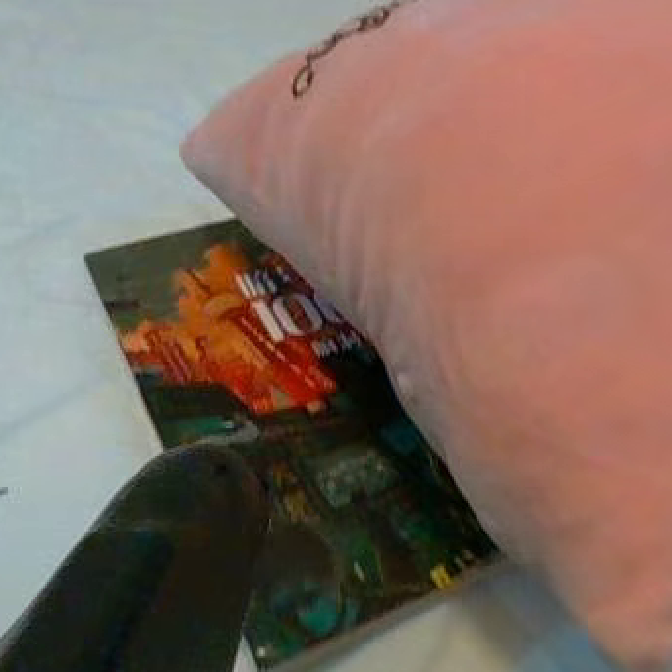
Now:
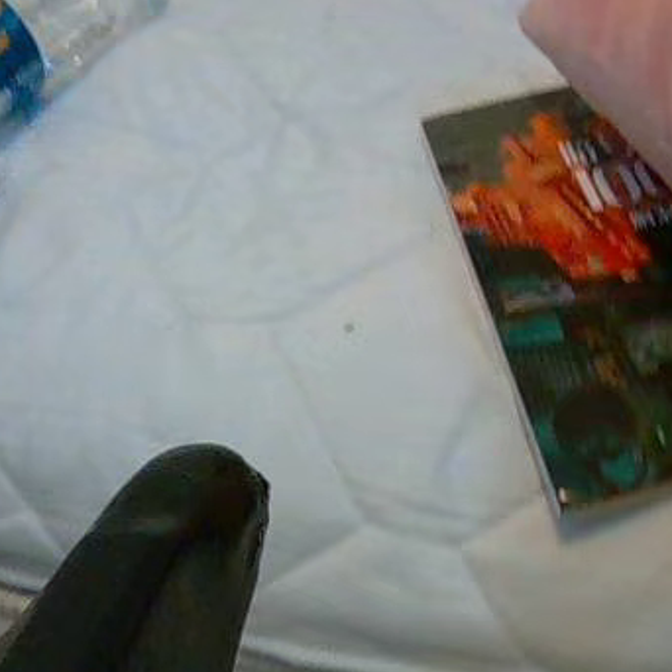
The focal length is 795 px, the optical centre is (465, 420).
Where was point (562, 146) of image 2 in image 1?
[239, 277]
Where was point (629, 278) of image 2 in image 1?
[315, 409]
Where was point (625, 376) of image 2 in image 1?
[318, 512]
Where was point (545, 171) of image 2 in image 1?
[222, 304]
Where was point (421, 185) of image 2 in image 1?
[86, 325]
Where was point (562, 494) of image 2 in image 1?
[261, 651]
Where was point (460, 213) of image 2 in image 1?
[131, 352]
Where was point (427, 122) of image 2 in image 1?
[91, 258]
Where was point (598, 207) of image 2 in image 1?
[279, 338]
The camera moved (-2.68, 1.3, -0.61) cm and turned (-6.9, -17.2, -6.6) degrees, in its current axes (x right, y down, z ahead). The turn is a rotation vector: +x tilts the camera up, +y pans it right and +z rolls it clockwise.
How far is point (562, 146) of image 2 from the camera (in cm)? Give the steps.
Match in image 1: (239, 277)
Lens distortion: small
With the camera's turn undone = (239, 277) rotated by (6.9, 17.2, 6.6) degrees = (503, 171)
Parallax in x = 503 - 562 = -59 px
Pixels from centre = 503 - 465 = 38 px
Depth = (focal length * move right - pixels from centre * move ahead) / parallax = (795 * (-2.68) - 38 * (-0.61)) / (-59) = (-2130.6 - (-23.18)) / (-59) = -2107.42 / (-59) = 35.7 cm
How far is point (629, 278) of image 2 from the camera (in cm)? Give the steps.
Match in image 1: (315, 409)
Lens distortion: small
With the camera's turn undone = (315, 409) rotated by (6.9, 17.2, 6.6) degrees = (563, 309)
Parallax in x = 563 - 629 = -66 px
Pixels from centre = 563 - 465 = 98 px
Depth = (focal length * move right - pixels from centre * move ahead) / parallax = (795 * (-2.68) - 98 * (-0.61)) / (-66) = (-2130.6 - (-59.78)) / (-66) = -2070.82 / (-66) = 31.4 cm
